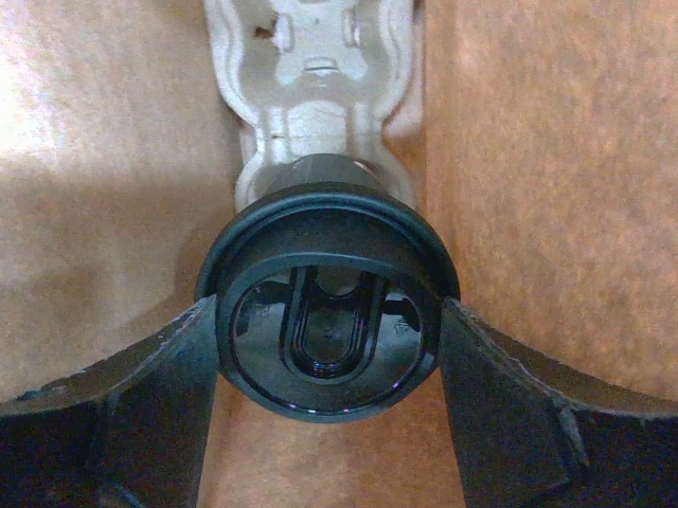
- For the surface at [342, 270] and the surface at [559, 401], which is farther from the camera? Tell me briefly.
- The surface at [342, 270] is deeper.
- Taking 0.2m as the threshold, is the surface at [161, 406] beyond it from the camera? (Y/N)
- N
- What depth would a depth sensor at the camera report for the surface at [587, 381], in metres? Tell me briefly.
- About 0.081m from the camera.
